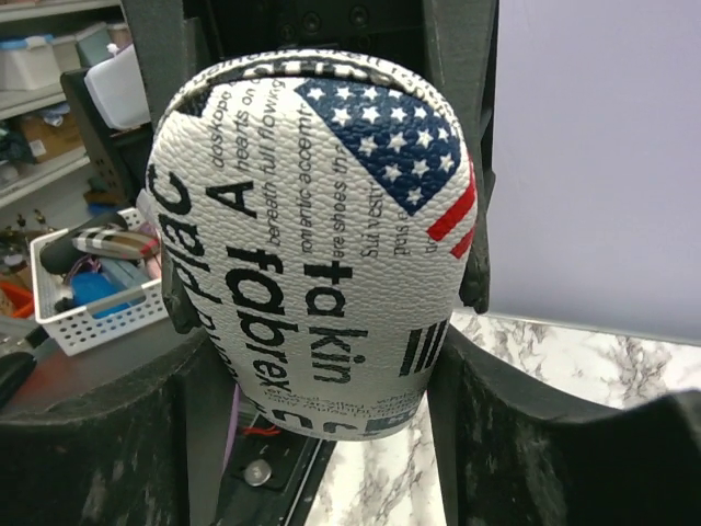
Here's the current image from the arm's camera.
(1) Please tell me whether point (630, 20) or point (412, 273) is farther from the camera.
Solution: point (630, 20)
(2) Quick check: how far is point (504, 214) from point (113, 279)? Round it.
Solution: around 0.65 m
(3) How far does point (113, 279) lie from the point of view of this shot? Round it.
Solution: around 0.74 m
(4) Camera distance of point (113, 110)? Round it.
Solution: around 0.37 m
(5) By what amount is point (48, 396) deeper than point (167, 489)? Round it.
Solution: around 0.52 m
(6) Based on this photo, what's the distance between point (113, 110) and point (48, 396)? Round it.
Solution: around 0.45 m
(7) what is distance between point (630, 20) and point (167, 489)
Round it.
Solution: around 0.58 m
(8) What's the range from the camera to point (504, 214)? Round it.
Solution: around 0.62 m
